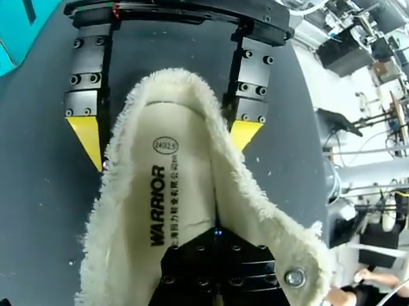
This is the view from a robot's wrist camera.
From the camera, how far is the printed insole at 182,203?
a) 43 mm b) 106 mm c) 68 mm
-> b
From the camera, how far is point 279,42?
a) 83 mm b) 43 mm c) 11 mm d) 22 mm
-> a
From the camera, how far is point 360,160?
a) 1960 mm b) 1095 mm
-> b
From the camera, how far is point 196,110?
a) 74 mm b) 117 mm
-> b
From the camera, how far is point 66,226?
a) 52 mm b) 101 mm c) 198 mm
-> b
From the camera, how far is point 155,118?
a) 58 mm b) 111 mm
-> b
